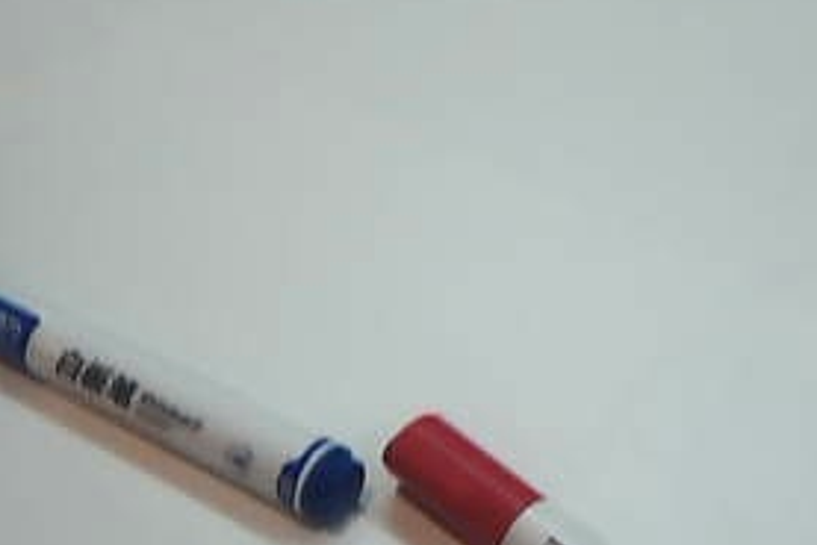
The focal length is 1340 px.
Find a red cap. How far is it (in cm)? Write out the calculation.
Location: (446, 472)
Edges: (431, 512), (480, 450)
Span in the image = sqrt((480 - 431)^2 + (512 - 450)^2) = 79 px
True span ≈ 1.5 cm
Distance from the camera = focal length * true span / span in the image = 1340 * 1.5 / 79 = 25.4 cm
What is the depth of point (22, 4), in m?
0.41
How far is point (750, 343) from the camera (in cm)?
29.5
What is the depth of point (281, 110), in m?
0.37
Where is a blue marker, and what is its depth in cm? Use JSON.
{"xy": [157, 399], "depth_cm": 27.4}
